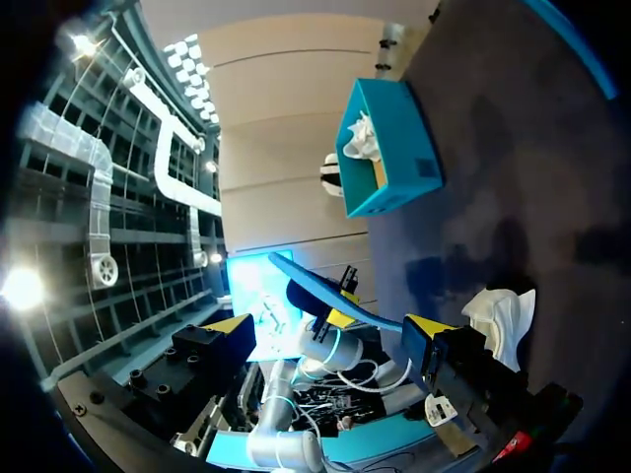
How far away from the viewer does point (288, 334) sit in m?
approx. 1.78 m
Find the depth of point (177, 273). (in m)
approx. 4.53 m
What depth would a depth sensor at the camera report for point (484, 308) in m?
approx. 0.21 m
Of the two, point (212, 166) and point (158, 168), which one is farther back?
point (212, 166)
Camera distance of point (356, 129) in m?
approx. 0.56 m
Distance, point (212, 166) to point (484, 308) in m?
approx. 6.23 m
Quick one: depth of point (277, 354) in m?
approx. 1.74 m
